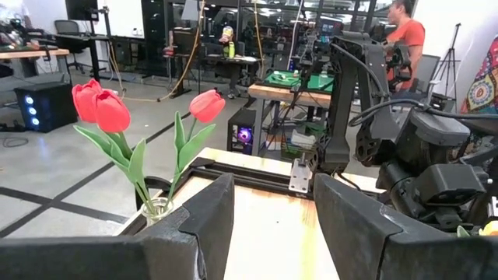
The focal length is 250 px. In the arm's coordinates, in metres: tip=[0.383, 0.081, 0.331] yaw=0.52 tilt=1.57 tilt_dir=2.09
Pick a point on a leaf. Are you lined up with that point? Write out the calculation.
Leaf: pixel (189, 151)
Going straight down, the gripper lands: below the image
Offset right in the image ≈ -0.091 m
Offset up in the image ≈ 0.235 m
Image right, in the arm's axes = (cos(yaw), sin(yaw)) = (cos(0.52), sin(0.52)) = (0.868, 0.497)
Image up, in the arm's axes = (-sin(yaw), cos(yaw)) = (-0.497, 0.868)
Move = offset right × image right + offset up × image up = -0.091 × (0.868, 0.497) + 0.235 × (-0.497, 0.868) = (-0.196, 0.159) m
New position = tip + move = (0.383, 0.081) + (-0.196, 0.159) = (0.187, 0.240) m
Length of the move = √((-0.196)² + 0.159²) = 0.252 m
Lined up (within 0.02 m)? 0.252 ≥ 0.02, so no
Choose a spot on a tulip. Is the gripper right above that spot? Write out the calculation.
Tulip: pixel (113, 117)
Going straight down, the gripper lands: below the image
Offset right in the image ≈ -0.154 m
Offset up in the image ≈ 0.160 m
Image right, in the arm's axes = (cos(yaw), sin(yaw)) = (cos(0.52), sin(0.52)) = (0.868, 0.497)
Image up, in the arm's axes = (-sin(yaw), cos(yaw)) = (-0.497, 0.868)
Move = offset right × image right + offset up × image up = -0.154 × (0.868, 0.497) + 0.160 × (-0.497, 0.868) = (-0.213, 0.062) m
New position = tip + move = (0.383, 0.081) + (-0.213, 0.062) = (0.170, 0.143) m
Length of the move = √((-0.213)² + 0.062²) = 0.222 m
Lined up (within 0.02 m)? 0.222 ≥ 0.02, so no
